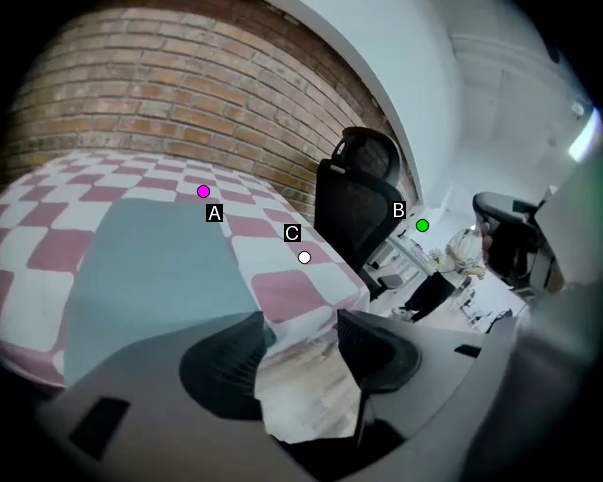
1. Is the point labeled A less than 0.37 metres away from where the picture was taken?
yes
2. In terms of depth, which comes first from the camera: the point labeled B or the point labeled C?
the point labeled C
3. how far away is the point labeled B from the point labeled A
3.110 metres
